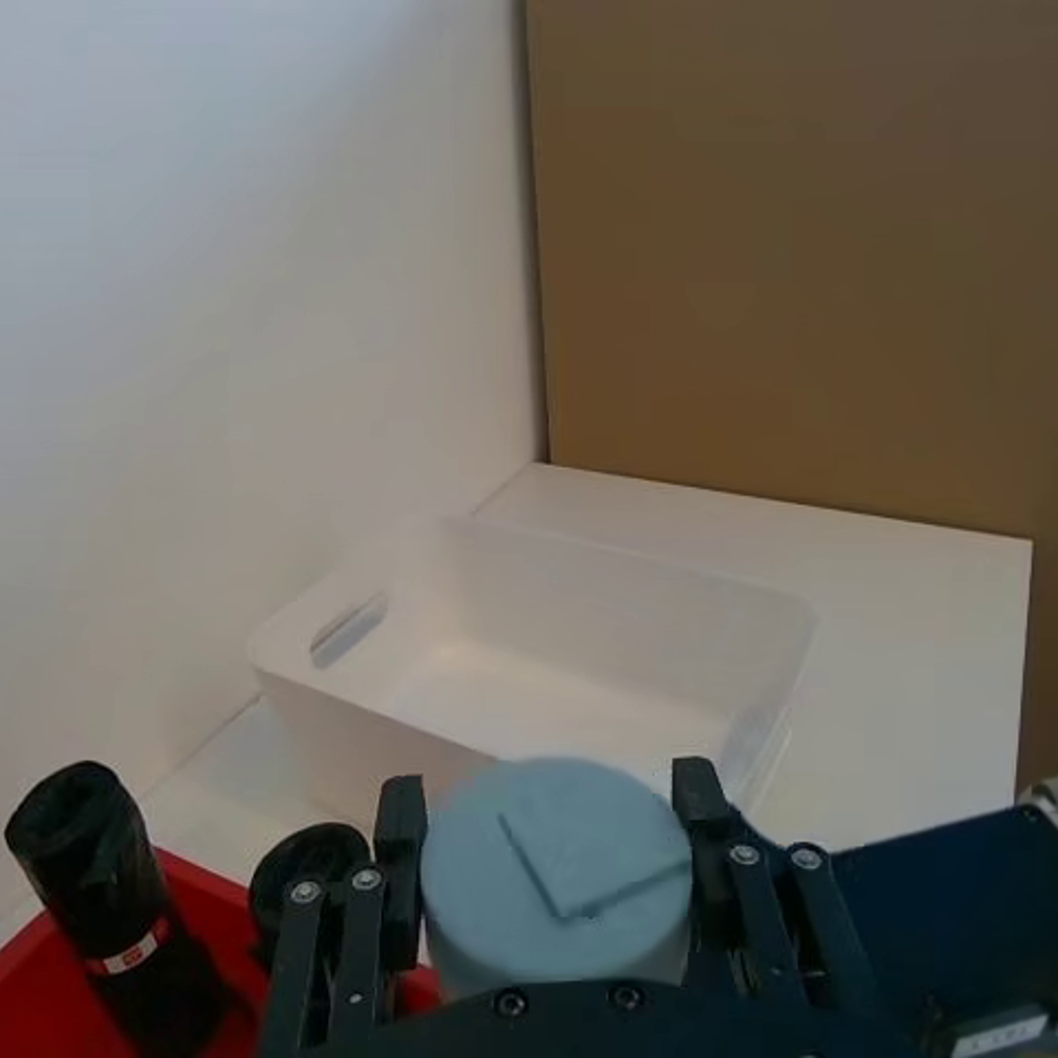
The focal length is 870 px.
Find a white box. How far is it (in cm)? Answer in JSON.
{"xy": [463, 644], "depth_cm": 66.1}
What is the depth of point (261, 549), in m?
0.624
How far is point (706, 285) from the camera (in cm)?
78.7
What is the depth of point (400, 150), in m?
0.679
